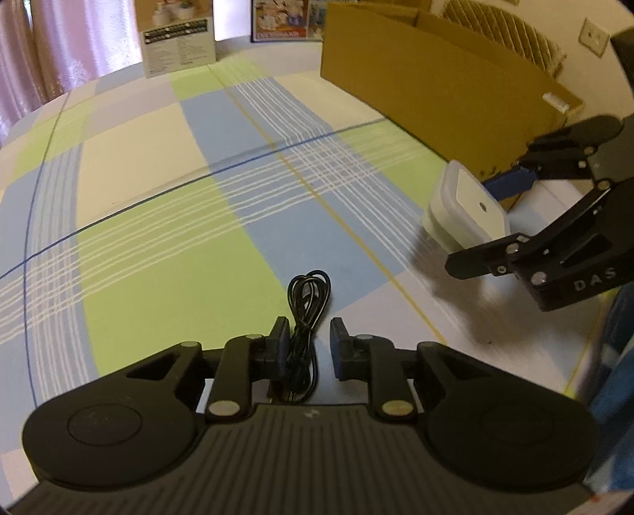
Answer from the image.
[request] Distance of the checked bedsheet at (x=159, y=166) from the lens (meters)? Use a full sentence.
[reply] Seen from the camera, the checked bedsheet at (x=159, y=166) lies at a depth of 0.264 meters.
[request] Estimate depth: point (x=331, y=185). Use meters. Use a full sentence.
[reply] The distance from the camera to point (x=331, y=185) is 0.265 meters.
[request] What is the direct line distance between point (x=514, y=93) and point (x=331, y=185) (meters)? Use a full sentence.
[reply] Going straight from point (x=514, y=93) to point (x=331, y=185) covers 0.196 meters.
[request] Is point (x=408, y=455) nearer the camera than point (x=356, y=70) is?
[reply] yep
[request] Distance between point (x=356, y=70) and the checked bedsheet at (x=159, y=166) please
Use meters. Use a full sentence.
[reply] The vector from point (x=356, y=70) to the checked bedsheet at (x=159, y=166) has a length of 0.275 meters.
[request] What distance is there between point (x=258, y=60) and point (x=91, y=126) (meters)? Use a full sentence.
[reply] The direct distance between point (x=258, y=60) and point (x=91, y=126) works out to 0.298 meters.
